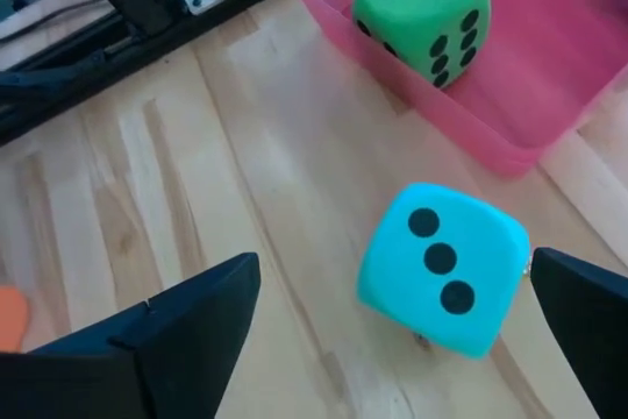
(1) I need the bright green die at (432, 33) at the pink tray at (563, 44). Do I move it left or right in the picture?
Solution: Right.
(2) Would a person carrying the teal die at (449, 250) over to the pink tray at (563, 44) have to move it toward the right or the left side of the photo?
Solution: Right.
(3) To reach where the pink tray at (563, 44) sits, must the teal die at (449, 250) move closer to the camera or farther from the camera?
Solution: Farther.
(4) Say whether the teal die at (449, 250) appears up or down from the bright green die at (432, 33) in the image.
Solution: Down.
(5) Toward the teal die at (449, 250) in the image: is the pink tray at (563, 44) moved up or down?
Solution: Down.
